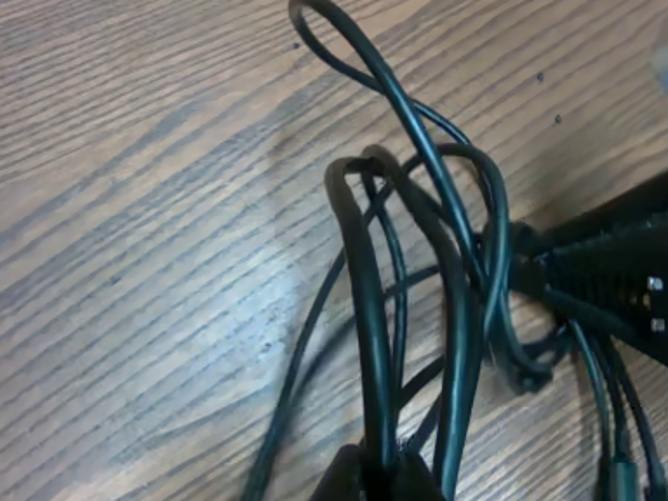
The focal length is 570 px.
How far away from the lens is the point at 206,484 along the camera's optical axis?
0.22 meters

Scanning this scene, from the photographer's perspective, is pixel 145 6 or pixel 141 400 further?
pixel 145 6

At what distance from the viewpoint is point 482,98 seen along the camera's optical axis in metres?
0.29

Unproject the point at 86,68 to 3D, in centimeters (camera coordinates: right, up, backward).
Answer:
(-11.1, 8.2, -27.0)

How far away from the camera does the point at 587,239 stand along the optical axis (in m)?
0.22

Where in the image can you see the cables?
[421,223]

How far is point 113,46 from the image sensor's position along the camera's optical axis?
27.5 cm

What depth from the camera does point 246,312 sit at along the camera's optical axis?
9.55 inches

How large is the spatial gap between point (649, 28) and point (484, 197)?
6.20 inches

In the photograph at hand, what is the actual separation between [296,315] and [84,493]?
0.340 ft

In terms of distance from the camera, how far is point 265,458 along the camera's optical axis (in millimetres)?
224

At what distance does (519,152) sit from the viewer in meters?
0.28

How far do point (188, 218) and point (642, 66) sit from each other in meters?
0.26

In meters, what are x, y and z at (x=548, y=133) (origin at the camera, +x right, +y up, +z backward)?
(0.111, 0.061, -0.285)

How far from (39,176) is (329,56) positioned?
141mm

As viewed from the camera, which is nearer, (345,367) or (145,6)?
(345,367)

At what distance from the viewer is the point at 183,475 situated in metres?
0.22

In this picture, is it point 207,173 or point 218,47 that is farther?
point 218,47
